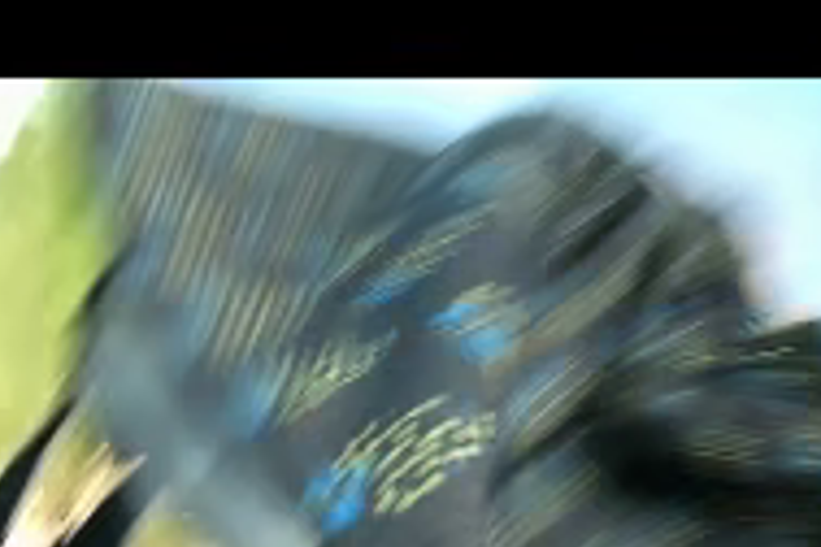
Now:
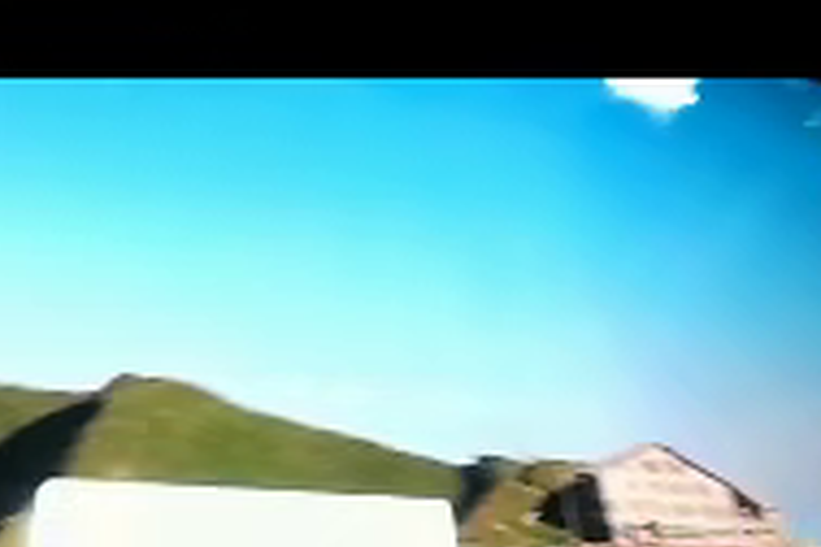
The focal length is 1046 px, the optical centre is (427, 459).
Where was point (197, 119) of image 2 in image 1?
out of view
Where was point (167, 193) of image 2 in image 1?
out of view
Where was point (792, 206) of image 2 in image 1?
out of view
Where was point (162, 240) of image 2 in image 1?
out of view
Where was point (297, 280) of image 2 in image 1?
out of view
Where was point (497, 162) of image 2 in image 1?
out of view
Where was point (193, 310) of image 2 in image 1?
out of view
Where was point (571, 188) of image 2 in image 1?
out of view
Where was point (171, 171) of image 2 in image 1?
out of view
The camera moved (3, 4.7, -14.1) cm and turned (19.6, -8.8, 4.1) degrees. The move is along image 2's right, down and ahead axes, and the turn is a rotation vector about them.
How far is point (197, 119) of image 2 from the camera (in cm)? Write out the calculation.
Match in image 1: out of view, so can't triangulate
Estimated depth ≈ 64.0 cm
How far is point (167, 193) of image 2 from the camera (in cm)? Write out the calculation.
Match in image 1: out of view, so can't triangulate
Estimated depth ≈ 60.9 cm
